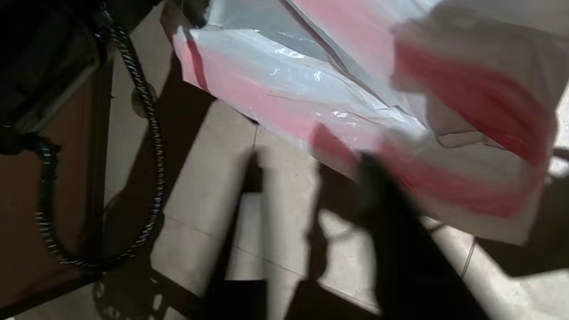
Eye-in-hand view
Give me the range from the camera to point (x=232, y=131). Depth: 55.3 centimetres.
Say which is nearer to the lens: point (x=192, y=147) or point (x=351, y=194). Point (x=351, y=194) is nearer the lens.
Point (x=321, y=249) is how far from the camera? Maybe 51.5 centimetres.
Using depth, how far is point (x=192, y=147) from point (x=565, y=117)? ~46.6 centimetres
i need the depth for point (x=565, y=117) I'd say 38.1 centimetres.
Report the depth value at point (x=454, y=242). Its depth is about 43.6 centimetres.
How far would I have to move to get from point (x=454, y=242) to point (x=351, y=194) in a straight line? Somewhere around 12.9 centimetres.
